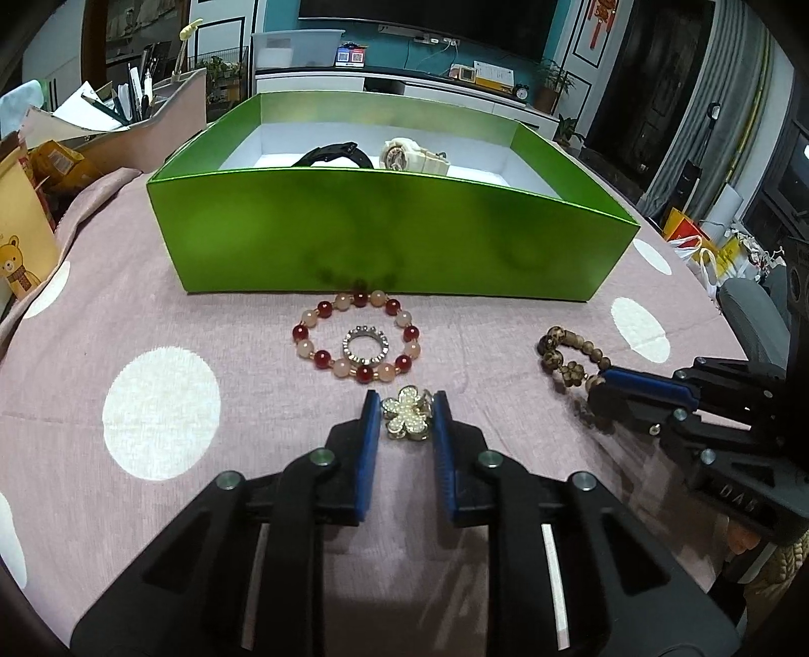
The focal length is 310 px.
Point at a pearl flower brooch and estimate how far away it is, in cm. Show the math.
Position in the image: (407, 418)
Edge pixels: (406, 385), (406, 438)
Apparent size = 438 − 385 = 53 px
Actual size ≈ 2.3 cm
Depth = focal length × actual size ÷ apparent size = 310 × 2.3 ÷ 53 = 13.5 cm
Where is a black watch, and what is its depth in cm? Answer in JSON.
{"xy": [334, 154], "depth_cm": 15.8}
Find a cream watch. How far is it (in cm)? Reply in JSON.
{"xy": [412, 157], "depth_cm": 23.1}
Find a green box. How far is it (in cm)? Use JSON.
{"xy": [385, 233], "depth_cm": 14.0}
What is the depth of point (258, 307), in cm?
15.3
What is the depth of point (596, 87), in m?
1.714
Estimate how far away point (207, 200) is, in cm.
10.9
